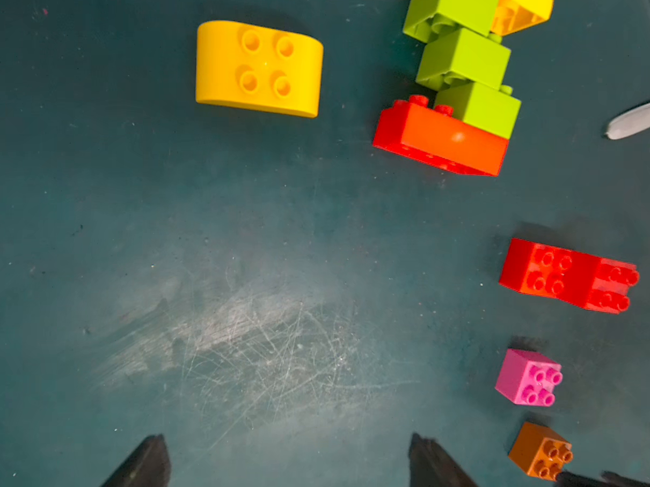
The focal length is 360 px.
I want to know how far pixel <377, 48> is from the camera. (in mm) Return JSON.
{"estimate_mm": 206}

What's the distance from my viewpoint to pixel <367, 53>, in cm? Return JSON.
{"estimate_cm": 20.5}

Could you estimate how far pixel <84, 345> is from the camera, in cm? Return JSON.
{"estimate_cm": 18.1}

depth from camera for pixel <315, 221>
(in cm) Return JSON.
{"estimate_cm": 21.3}

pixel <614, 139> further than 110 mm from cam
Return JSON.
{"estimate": true}

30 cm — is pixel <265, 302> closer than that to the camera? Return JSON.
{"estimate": true}

